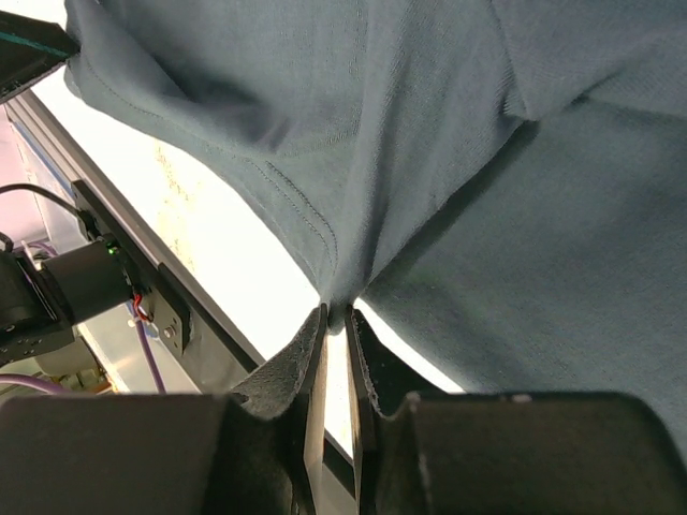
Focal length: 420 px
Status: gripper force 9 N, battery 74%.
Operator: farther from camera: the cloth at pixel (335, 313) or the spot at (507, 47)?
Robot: the cloth at pixel (335, 313)
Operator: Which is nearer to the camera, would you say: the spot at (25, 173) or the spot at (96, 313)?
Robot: the spot at (96, 313)
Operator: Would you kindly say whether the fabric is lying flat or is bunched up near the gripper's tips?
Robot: Bunched up, with folds
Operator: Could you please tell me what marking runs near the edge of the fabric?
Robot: Lines of stitching
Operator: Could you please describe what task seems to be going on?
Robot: The robot seems to be handling a garment or cloth, perhaps to fold or spread it out.
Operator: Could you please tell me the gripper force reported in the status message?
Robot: 9 N
